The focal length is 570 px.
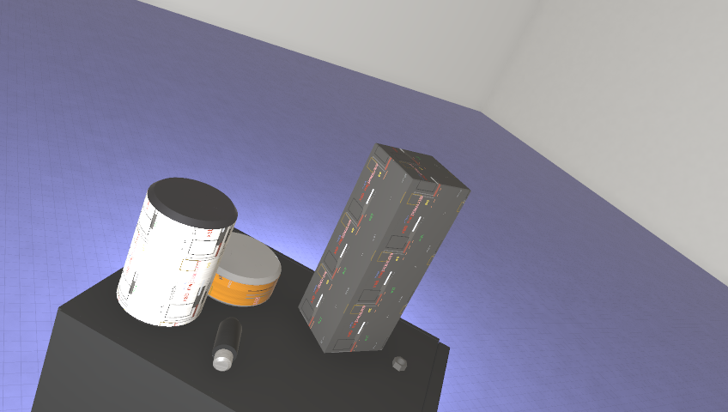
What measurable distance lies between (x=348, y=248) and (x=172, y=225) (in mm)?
164

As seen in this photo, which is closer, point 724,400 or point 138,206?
point 138,206

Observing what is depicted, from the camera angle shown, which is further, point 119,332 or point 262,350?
point 262,350

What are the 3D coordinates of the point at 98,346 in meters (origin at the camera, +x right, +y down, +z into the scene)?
(-0.211, 0.111, 0.451)

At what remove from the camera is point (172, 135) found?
6.690 feet

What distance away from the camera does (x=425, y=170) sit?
0.504m

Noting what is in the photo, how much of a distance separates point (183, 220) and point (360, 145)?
2.463 meters

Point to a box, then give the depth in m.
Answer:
(380,249), 0.496 m

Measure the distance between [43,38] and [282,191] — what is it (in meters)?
1.248

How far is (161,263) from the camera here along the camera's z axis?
449 mm

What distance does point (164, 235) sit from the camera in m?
0.439

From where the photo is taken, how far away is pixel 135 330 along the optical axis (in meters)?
0.466

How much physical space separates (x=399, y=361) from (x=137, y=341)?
9.94 inches

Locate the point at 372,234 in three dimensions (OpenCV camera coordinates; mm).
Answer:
(7, 25, 502)

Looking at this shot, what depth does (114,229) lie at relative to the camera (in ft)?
4.644

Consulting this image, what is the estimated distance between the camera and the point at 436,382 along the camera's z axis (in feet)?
1.888

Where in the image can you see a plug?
[227,343]

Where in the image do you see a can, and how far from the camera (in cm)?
(175,251), 44.4 cm

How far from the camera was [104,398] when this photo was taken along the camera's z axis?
0.467m

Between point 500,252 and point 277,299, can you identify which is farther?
point 500,252
